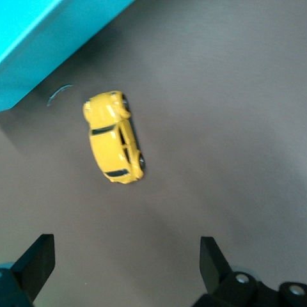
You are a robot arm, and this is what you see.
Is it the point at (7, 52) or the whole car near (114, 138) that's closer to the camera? the point at (7, 52)
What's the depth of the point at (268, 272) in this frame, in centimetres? 30.0 cm
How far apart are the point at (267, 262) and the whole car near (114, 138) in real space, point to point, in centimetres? 23.3 cm
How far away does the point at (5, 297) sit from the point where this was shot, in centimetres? 8.3 cm
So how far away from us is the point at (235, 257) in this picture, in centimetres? 30.4 cm
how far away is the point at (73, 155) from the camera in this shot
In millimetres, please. 313 mm
